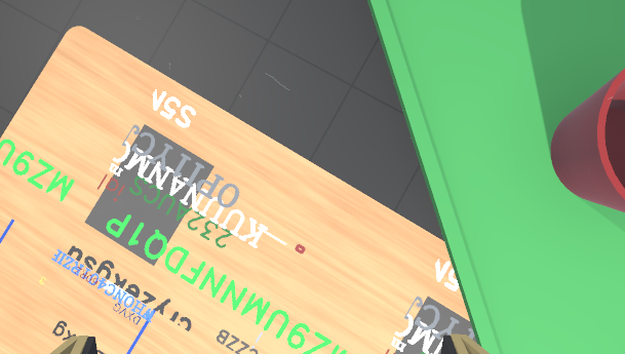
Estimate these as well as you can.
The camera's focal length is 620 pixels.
(1) Please determine how far apart the tray near (493,110) and the surface at (624,208) are. Use inches. Digits only.
Solution: 4
(2) Guess how far the tray near (493,110) is from the lens. Use inches. Digits only.
Solution: 13
(3) Report the depth value at the surface at (445,148). Use inches. Digits only.
Solution: 13
(4) Figure out whether the surface at (624,208) or the surface at (406,170) is nearer the camera.
Solution: surface at (624,208)
(5) Could you estimate how far the surface at (621,223) is from the camera? Use inches. Digits only.
Solution: 13
